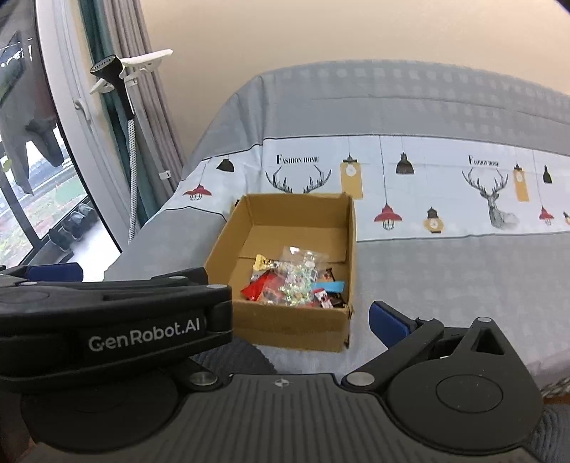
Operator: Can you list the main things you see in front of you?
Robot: I see an open box with colourful packaged items inside, a wall strip patterned with deer and bells, curtains beside a window, and black gripper parts.
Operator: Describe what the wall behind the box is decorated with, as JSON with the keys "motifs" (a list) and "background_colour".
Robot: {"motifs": ["deer", "bells"], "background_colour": "white"}
Operator: Which one is deeper in the image, the open cardboard box @ (x=285, y=329) or the spot at (x=323, y=223)?
Robot: The spot at (x=323, y=223)
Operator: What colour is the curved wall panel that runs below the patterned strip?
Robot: The curved wall panel is grey.
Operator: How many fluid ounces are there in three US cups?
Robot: There are 24 US fluid ounces in three US cups.
Operator: Verify: the spot at (x=359, y=237) has smaller depth from the camera than the spot at (x=91, y=141).
Robot: Yes
